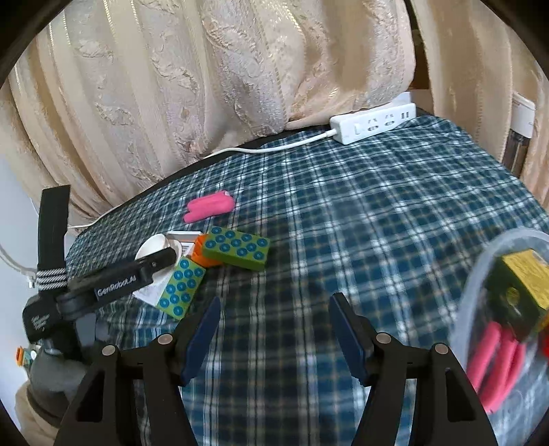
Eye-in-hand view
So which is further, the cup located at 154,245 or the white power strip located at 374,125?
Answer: The farther one is the white power strip.
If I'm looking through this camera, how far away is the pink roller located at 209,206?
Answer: Close to 10.7in.
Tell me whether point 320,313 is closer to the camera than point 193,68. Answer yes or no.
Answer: yes
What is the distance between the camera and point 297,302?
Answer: Roughly 6.5in.
